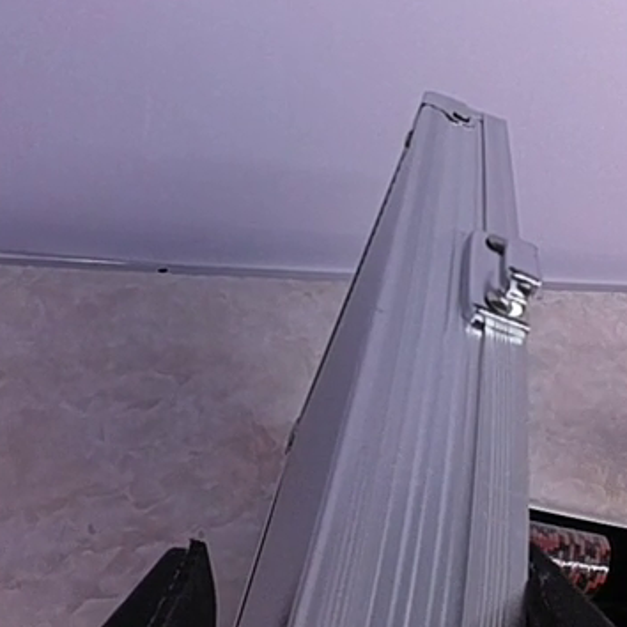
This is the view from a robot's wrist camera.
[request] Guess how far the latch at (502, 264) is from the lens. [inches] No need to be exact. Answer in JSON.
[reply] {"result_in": 5}
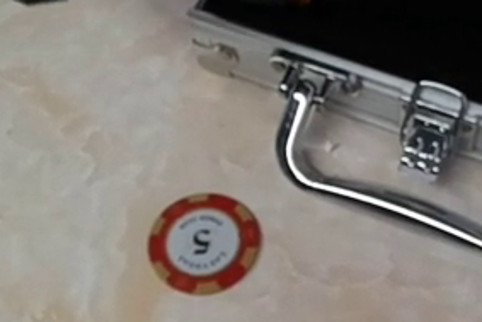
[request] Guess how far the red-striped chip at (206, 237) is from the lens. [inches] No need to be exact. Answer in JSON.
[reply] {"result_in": 12}
